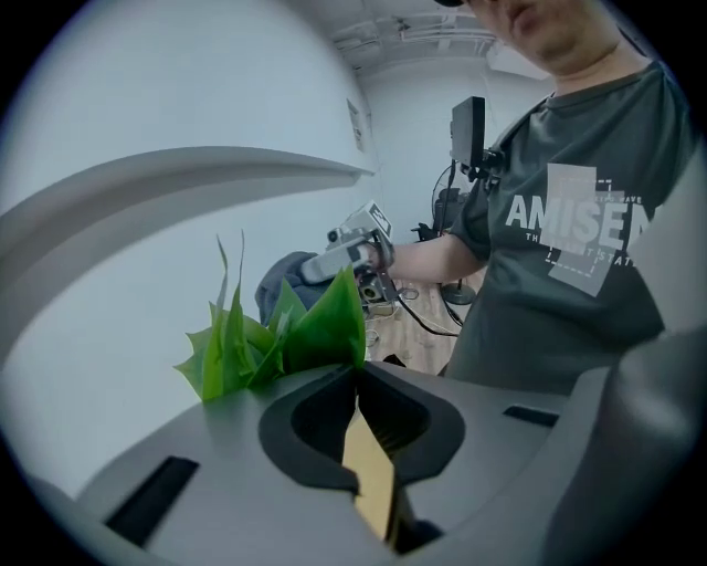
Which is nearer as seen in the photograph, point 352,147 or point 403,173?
point 352,147

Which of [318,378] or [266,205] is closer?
[318,378]

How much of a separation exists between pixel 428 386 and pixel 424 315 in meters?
1.734

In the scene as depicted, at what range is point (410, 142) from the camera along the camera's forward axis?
1811mm

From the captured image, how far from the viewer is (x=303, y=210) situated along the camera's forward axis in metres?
0.919

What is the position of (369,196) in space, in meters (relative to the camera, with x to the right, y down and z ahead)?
(0.203, -1.136, 2.056)

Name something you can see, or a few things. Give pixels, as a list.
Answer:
- leaves (288, 333)

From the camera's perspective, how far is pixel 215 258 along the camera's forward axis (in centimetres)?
46.7

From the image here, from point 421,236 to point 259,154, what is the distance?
7.125 feet

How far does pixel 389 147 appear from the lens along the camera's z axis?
1.927m

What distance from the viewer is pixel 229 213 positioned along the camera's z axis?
500 millimetres

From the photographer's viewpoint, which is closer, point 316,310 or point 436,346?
point 316,310

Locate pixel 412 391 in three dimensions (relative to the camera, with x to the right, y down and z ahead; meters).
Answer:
(0.028, 0.053, 0.069)

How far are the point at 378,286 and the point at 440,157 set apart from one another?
253.9 cm

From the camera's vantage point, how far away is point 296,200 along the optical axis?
0.857m

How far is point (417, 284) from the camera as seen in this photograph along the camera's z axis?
6.759 ft

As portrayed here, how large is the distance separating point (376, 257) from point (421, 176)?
7.868ft

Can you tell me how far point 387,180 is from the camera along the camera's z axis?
2.130 meters
